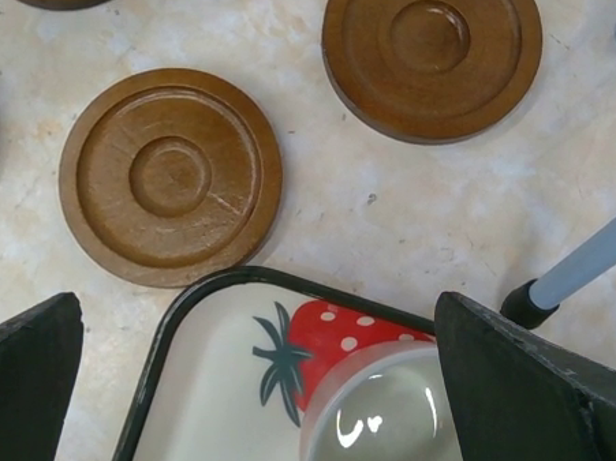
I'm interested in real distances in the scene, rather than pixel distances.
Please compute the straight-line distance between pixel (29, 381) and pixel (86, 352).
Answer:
Estimated: 18.2 cm.
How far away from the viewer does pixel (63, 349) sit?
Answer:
13.1 cm.
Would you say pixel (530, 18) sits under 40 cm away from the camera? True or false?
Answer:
True.
